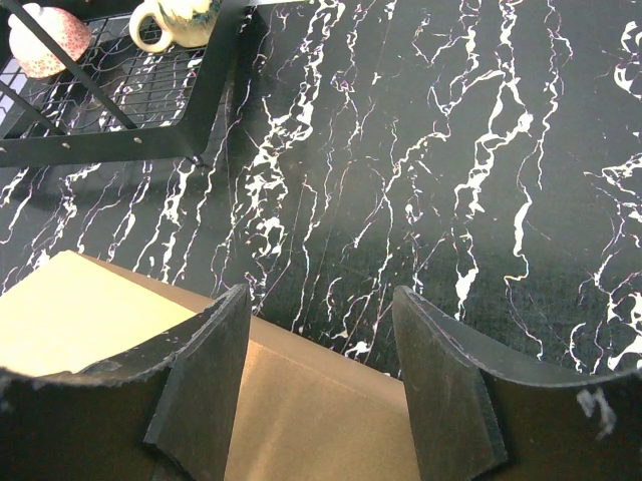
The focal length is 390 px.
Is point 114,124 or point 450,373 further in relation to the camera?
point 114,124

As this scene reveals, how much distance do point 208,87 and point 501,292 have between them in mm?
365

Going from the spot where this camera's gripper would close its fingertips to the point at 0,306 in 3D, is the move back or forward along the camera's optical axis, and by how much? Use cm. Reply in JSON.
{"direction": "forward", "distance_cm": 3.8}

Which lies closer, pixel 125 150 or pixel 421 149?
pixel 421 149

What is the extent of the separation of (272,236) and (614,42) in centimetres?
36.5

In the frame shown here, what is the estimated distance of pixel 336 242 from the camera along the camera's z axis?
1.200ft

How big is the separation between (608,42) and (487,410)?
432mm

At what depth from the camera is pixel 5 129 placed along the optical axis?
601 millimetres

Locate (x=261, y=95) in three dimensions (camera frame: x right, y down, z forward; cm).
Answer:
(-7.6, -17.7, 46.5)

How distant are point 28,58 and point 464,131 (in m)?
0.605

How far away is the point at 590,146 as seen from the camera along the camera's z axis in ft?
1.077

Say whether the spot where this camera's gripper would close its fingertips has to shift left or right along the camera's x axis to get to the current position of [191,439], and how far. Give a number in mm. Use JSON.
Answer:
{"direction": "left", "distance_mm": 27}

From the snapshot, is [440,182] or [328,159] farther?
[328,159]

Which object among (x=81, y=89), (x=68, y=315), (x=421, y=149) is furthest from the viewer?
(x=81, y=89)

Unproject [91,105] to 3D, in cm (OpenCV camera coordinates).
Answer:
(-33.6, -20.1, 56.0)

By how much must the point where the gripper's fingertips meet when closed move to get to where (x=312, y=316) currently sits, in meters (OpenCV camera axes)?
(-0.009, 0.043, 0.197)

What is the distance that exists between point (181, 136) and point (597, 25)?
0.419m

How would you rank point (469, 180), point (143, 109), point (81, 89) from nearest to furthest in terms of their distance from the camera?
point (469, 180) → point (143, 109) → point (81, 89)

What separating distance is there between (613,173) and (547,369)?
31.9 centimetres

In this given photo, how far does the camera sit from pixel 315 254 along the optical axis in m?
0.368

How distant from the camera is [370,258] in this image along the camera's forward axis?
1.148 feet

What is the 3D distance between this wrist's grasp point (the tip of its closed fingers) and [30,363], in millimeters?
127

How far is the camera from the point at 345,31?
1.523 feet

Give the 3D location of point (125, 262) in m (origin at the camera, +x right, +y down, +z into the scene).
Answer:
(-0.221, 0.019, 0.433)

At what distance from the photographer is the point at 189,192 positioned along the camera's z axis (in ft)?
1.453

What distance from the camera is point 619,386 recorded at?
0.132ft

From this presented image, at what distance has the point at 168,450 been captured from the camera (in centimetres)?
7.1
